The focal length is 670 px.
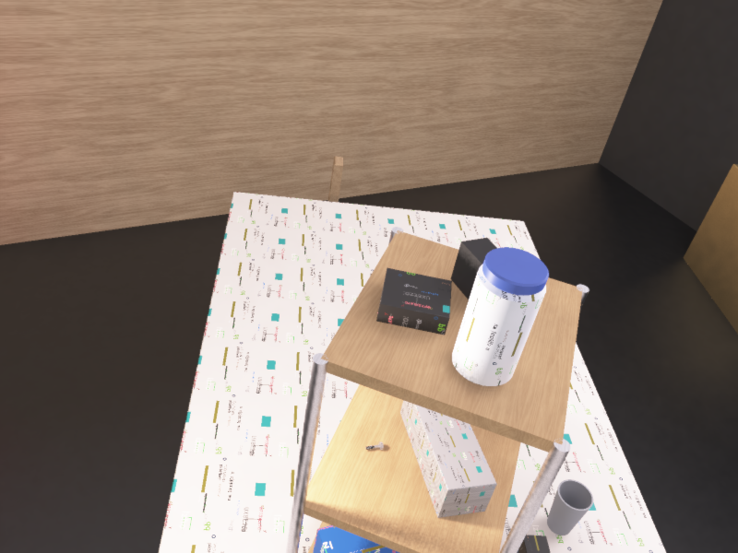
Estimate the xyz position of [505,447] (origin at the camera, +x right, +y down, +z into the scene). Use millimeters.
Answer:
(214, 267, 1052)

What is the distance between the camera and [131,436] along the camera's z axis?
2.389 metres

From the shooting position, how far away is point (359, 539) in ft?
3.563

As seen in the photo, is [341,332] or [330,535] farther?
[330,535]

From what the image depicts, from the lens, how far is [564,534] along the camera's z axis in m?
1.280

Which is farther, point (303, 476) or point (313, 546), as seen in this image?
point (313, 546)

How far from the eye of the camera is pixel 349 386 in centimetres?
150.8

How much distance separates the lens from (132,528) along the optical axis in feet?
6.946

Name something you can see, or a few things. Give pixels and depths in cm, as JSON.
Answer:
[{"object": "cup", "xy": [565, 513], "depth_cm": 123.8}, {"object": "jar", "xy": [499, 315], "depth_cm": 68.9}, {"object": "box", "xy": [449, 461], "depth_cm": 93.1}]

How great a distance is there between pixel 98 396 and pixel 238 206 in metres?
1.023

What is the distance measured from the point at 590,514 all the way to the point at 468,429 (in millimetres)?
520

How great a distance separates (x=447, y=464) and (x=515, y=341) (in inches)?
11.48

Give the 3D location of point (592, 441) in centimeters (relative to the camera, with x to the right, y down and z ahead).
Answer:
(49.4, 36.6, 148.6)

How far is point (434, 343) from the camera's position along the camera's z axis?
80.1cm

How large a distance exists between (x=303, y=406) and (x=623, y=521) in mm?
685

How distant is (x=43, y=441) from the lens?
232.1 cm

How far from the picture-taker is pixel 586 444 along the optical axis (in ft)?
4.846

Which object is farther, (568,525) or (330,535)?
(568,525)
